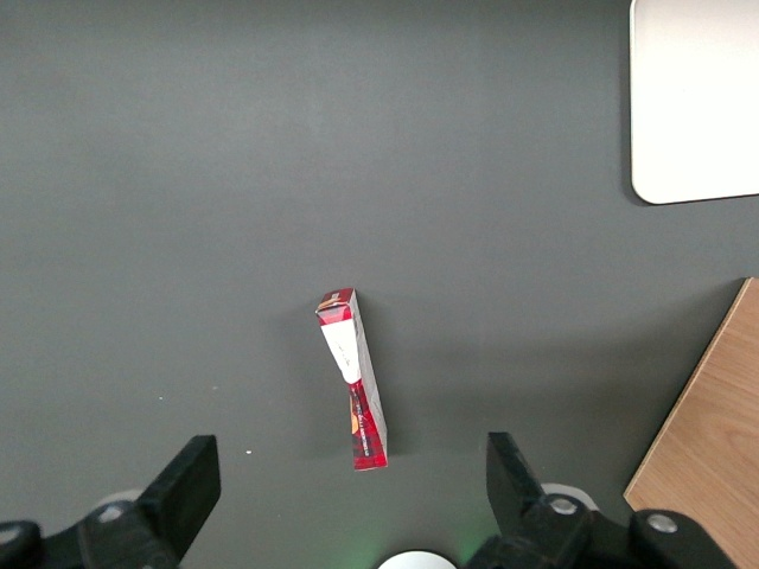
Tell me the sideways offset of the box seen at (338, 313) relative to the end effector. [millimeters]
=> Left 37 mm
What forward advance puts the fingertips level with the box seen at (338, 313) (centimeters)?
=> Approximately 36.6 cm
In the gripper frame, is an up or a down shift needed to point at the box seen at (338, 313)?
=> Down
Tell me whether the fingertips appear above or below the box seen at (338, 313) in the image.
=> Below
